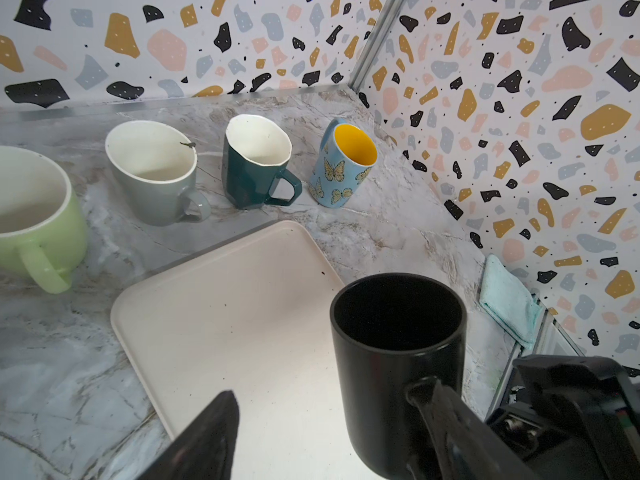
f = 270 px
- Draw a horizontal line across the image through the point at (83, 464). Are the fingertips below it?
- No.
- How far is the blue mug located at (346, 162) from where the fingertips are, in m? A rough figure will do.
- About 0.37 metres straight-line.
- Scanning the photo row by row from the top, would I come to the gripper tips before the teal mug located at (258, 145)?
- No.
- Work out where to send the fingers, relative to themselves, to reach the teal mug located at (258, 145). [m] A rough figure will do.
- 0.11 metres to the left, 0.04 metres up and 0.35 metres forward from the fingertips.
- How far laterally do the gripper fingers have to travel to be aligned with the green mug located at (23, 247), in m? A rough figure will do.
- 0.25 metres to the left or so.
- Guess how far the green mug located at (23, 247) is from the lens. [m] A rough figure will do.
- The camera is 0.21 metres from the green mug located at (23, 247).
